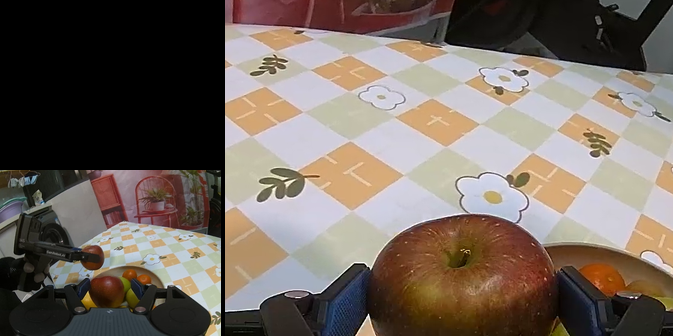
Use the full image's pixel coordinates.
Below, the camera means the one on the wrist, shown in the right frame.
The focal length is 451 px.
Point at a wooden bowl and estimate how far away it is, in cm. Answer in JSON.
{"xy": [614, 255], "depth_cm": 28.1}
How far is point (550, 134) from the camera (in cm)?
43.2
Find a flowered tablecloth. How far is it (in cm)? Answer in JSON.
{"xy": [349, 134], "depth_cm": 35.8}
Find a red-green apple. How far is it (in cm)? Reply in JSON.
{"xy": [464, 320], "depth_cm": 12.2}
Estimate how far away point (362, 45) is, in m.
0.492
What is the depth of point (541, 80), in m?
0.526
